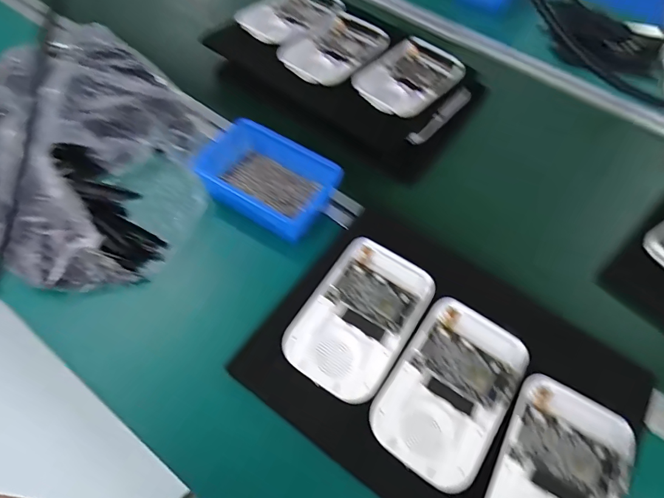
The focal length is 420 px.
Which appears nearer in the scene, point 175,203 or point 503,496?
point 503,496

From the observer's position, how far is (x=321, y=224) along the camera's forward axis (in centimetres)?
48.5

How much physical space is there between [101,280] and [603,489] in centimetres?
50.2

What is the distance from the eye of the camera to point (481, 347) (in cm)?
40.8

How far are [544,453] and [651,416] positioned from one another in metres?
0.292

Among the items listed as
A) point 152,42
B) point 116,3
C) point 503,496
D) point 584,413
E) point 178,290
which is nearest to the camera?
point 503,496

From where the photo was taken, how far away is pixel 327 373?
38.4cm

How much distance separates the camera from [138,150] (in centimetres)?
49.7

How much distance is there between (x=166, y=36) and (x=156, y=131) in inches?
50.69

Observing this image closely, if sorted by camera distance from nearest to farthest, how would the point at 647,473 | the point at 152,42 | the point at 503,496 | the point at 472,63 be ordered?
the point at 503,496 < the point at 647,473 < the point at 472,63 < the point at 152,42

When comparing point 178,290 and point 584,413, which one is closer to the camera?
point 584,413

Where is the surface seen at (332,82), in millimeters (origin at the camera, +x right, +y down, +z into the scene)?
(1, -222, 553)

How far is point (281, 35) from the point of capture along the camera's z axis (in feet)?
1.943

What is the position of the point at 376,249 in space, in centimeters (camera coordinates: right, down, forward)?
(4.9, 0.1, 44.8)

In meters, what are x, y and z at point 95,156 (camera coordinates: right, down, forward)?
(-0.275, -0.107, 0.483)

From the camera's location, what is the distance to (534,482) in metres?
0.354

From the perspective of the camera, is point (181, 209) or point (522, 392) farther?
point (181, 209)

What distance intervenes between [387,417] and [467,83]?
48.0 centimetres

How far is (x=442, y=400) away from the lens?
0.384 m

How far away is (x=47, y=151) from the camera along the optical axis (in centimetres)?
44.3

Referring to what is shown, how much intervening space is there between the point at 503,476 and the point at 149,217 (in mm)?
445

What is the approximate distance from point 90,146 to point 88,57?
0.138m

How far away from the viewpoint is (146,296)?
0.457 meters
